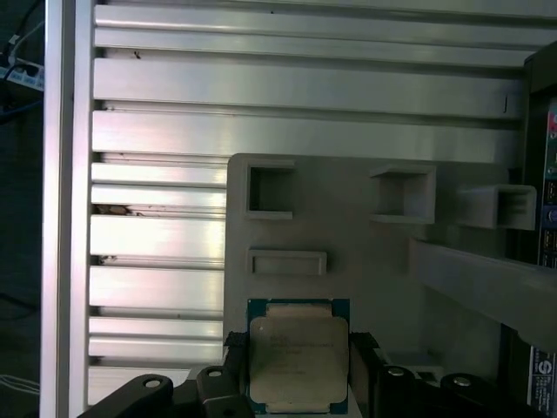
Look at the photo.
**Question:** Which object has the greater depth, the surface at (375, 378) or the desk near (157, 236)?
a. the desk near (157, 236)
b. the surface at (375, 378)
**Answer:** a. the desk near (157, 236)

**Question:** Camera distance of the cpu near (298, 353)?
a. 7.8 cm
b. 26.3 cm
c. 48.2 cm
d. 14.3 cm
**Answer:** d. 14.3 cm

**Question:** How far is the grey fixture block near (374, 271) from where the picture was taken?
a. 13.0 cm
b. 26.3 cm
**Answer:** b. 26.3 cm

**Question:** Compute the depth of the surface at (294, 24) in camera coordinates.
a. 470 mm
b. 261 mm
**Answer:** b. 261 mm

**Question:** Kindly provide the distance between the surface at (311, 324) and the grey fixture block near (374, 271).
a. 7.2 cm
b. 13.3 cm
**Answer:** b. 13.3 cm

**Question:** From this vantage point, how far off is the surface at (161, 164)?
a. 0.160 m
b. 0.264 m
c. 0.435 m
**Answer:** b. 0.264 m

